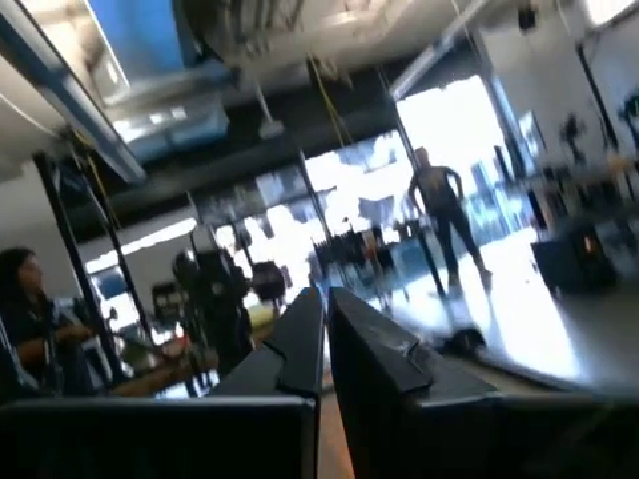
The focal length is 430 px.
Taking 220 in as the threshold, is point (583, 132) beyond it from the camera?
no
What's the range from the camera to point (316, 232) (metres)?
4.633 m
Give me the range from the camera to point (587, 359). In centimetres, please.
231.4 cm
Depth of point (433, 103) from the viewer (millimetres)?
4769 mm
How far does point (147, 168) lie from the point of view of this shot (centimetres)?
442.4 cm
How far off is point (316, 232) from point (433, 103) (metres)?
1.898 m
